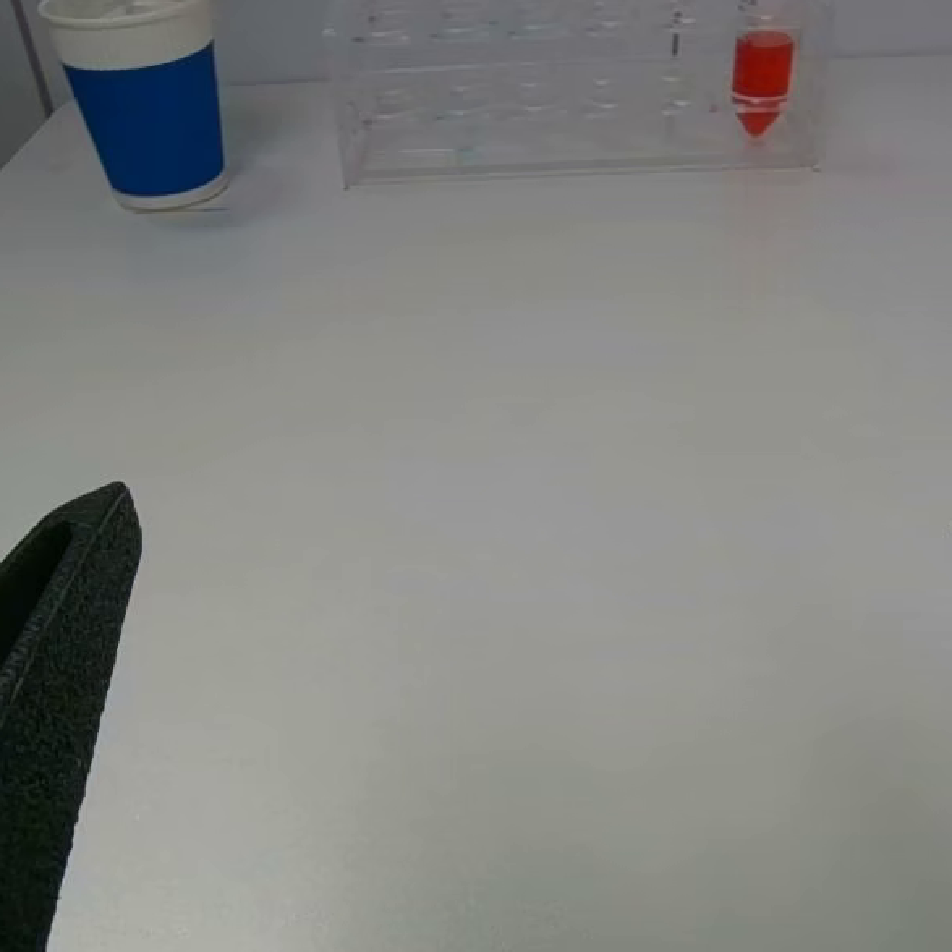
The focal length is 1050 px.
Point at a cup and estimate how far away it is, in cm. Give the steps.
Position in the image: (133, 26)
Opposite edges: (75, 98), (217, 87)
Size in the image = sqrt((217 - 75)**2 + (98 - 87)**2) = 142 px
Actual size ~ 6.6 cm
Distance from the camera = focal length * actual size / size in the image = 1050 * 6.6 / 142 = 48.8 cm
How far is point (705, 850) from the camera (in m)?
0.24
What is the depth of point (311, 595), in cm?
30.7
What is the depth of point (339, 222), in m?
0.50
